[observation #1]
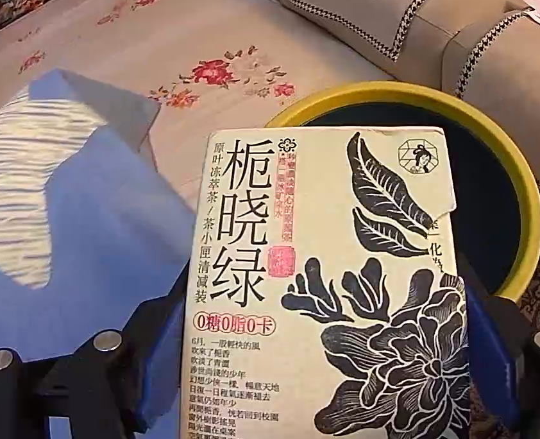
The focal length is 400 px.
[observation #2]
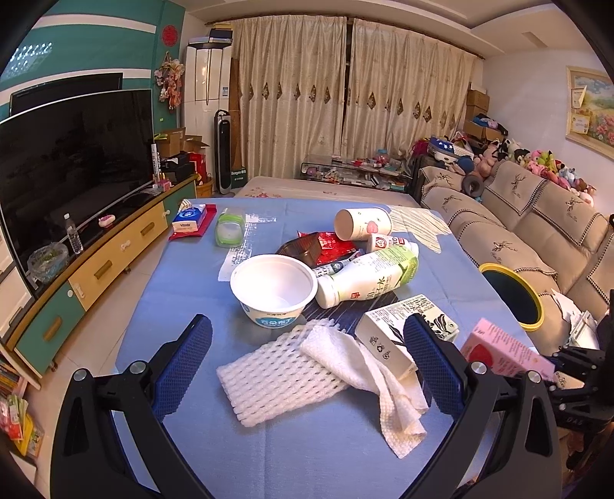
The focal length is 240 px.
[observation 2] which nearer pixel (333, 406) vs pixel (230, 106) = Pixel (333, 406).
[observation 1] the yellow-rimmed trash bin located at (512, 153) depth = 10.6 in.
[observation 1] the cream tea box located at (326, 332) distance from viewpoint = 3.5 in.
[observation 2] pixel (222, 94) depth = 79.7 in.
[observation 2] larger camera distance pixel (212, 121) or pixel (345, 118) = Pixel (345, 118).
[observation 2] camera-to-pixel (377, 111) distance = 94.9 in.
